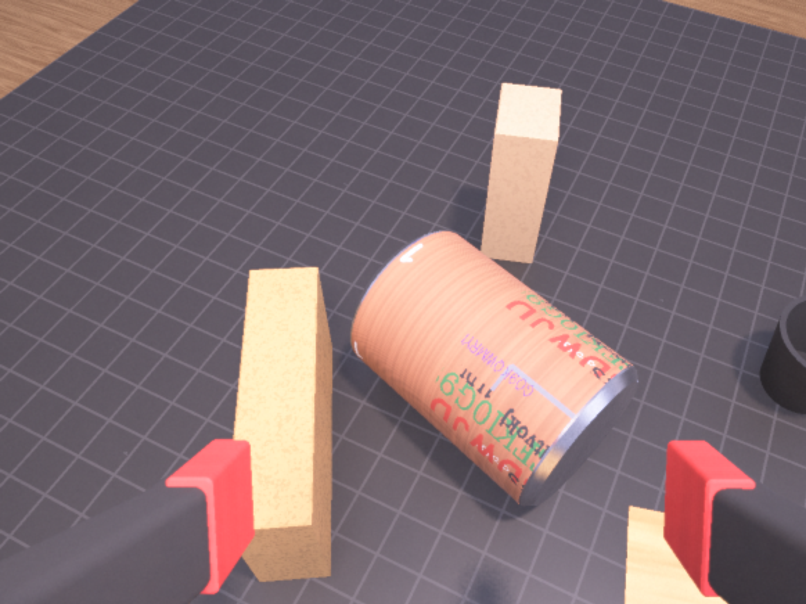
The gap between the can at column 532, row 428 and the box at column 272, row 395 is 12 millimeters.
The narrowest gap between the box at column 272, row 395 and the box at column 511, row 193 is 100 millimeters.
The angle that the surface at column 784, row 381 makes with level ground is 80°.
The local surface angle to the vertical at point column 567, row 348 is 78°.
